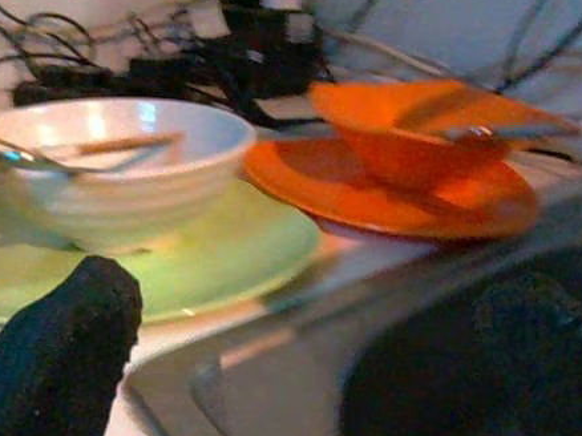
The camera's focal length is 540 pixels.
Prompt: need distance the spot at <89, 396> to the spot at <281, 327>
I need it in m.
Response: approx 0.182 m

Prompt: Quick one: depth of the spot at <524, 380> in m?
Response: Roughly 0.085 m from the viewpoint.

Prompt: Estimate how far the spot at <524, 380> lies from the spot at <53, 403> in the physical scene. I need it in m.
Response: About 0.071 m, straight-line.

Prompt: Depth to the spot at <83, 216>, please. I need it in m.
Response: Somewhere near 0.264 m.

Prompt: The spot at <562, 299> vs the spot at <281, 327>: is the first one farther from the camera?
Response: No.

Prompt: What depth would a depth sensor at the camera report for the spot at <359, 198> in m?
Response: Depth: 0.402 m.

